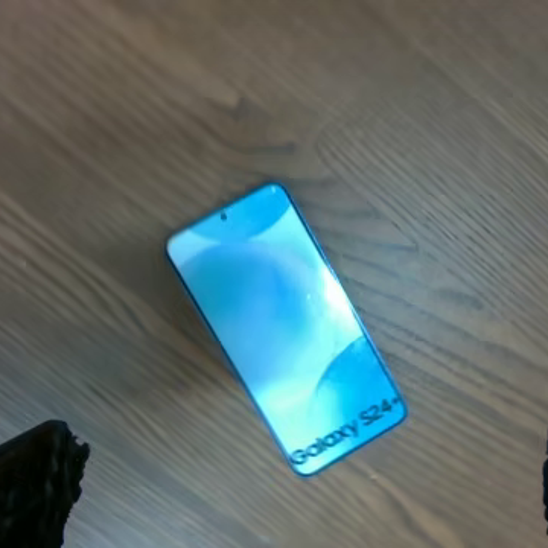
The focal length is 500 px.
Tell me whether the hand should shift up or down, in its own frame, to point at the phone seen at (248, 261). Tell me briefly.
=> Move the gripper down.
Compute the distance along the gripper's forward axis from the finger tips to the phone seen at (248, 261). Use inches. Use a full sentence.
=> The remaining forward travel before the fingers are even with the phone seen at (248, 261) is 7.1 in.
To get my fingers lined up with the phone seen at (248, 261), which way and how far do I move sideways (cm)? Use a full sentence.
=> The horizontal offset in the image from the tool tip to the phone seen at (248, 261) is 3.9 cm to the left.
